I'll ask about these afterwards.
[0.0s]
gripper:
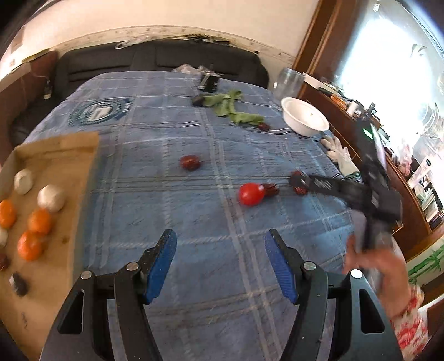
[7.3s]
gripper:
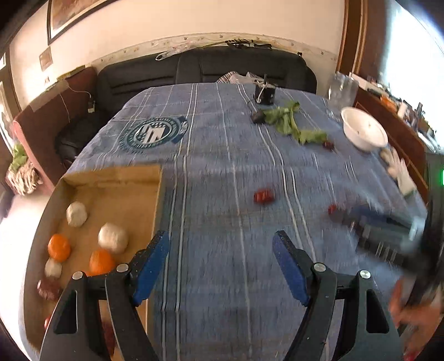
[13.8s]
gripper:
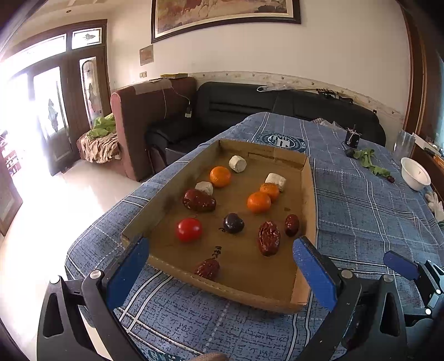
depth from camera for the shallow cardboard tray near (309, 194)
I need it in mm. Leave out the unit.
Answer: 238
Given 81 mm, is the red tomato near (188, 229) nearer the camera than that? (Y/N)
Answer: N
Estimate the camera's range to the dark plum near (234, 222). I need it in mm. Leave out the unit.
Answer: 207
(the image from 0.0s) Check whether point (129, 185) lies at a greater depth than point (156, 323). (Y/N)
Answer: Y
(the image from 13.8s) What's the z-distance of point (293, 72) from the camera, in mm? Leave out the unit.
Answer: 1227
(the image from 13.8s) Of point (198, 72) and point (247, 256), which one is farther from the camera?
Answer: point (198, 72)
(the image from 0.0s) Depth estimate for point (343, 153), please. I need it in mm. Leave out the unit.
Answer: 384
